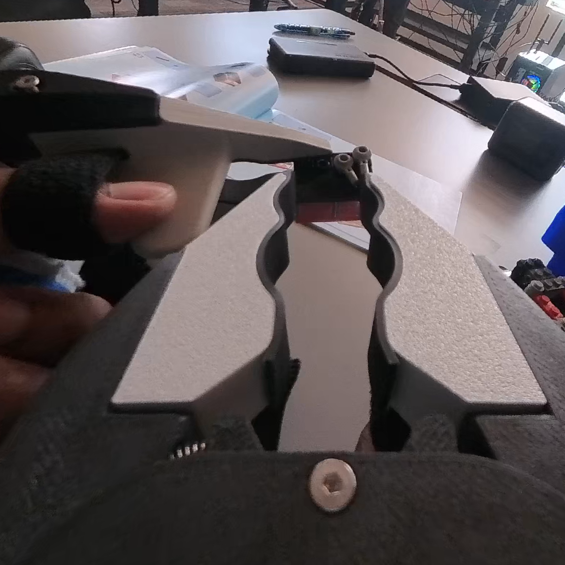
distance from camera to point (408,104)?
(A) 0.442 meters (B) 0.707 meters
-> A
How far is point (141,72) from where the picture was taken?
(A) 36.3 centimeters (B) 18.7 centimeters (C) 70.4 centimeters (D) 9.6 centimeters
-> A
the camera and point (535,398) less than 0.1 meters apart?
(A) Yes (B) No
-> A
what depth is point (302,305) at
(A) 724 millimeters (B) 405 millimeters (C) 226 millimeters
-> C
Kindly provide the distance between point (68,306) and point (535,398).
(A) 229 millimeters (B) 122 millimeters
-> B
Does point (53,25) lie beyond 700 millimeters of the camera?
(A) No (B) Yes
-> A
